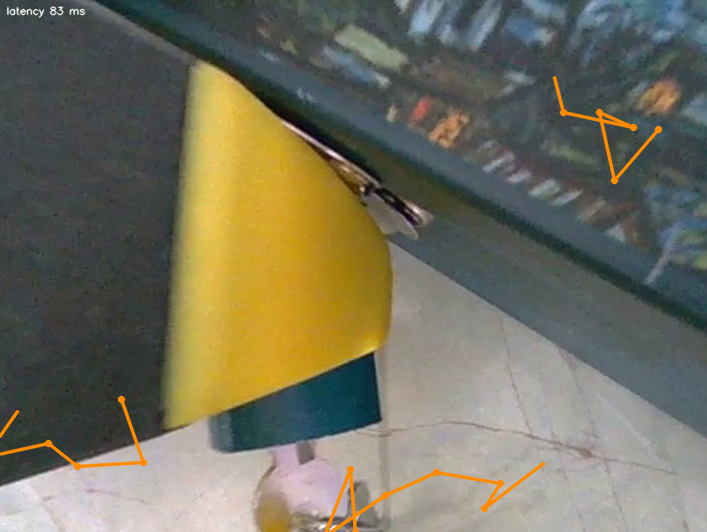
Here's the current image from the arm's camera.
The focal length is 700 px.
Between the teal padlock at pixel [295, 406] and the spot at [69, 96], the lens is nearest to the spot at [69, 96].
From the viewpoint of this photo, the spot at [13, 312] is 6.0cm away.
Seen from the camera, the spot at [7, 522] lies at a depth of 15.8cm.
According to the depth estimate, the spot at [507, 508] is 12.8cm from the camera.
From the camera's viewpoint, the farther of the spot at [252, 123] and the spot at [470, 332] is the spot at [470, 332].
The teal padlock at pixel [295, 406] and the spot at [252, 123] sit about 3.4cm from each other.
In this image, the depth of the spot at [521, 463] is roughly 12.9cm.
